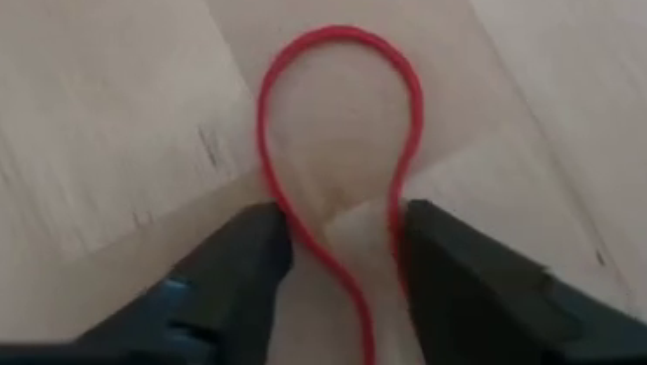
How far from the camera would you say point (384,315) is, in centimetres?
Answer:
Estimated at 10.4 centimetres.
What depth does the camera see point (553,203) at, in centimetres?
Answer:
The camera is 10.6 centimetres from point (553,203).
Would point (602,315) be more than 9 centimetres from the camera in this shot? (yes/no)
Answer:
No.
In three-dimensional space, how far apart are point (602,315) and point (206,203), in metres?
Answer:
About 0.063 metres.
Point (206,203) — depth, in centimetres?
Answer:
10.1 centimetres, roughly.
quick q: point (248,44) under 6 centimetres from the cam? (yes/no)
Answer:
No.
